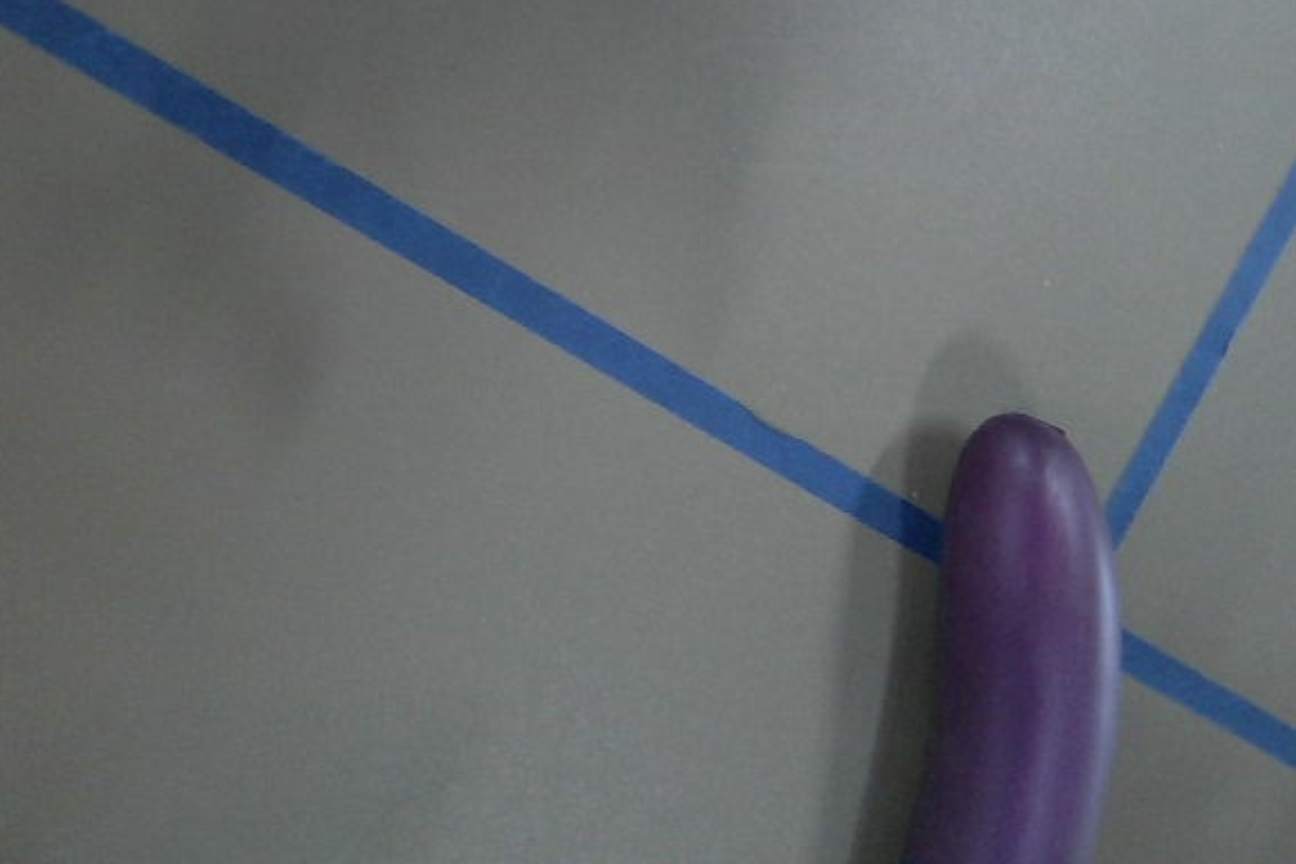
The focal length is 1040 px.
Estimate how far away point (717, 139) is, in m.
0.23
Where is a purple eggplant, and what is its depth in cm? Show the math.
Location: (1028, 695)
Edge pixels: (940, 636), (1118, 657)
Size in pixels = sqrt((1118 - 940)^2 + (657 - 636)^2) = 179 px
Actual size ≈ 3.8 cm
Distance from the camera = focal length * actual size / size in pixels = 1040 * 3.8 / 179 = 22.1 cm
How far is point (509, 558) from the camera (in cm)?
22.7
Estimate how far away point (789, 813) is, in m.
0.25
